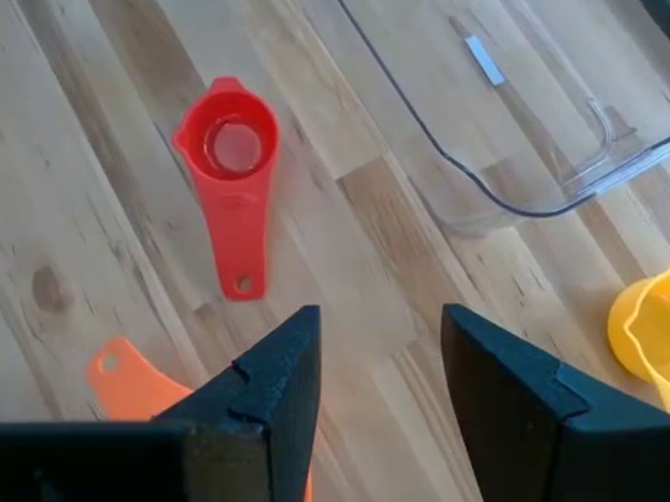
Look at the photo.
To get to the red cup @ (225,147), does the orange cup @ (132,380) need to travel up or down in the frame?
Up.
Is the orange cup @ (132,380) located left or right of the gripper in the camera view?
Left.
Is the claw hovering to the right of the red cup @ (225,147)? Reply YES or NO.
YES.
